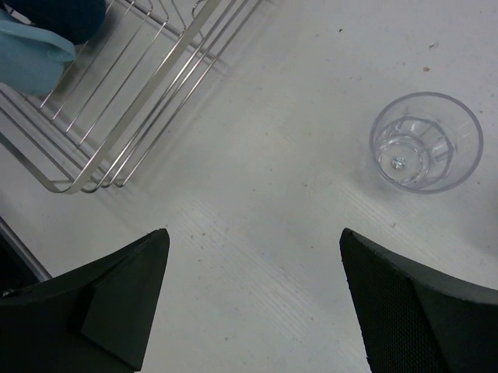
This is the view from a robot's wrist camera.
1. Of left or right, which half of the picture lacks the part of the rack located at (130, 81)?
right
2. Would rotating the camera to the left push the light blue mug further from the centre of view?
no
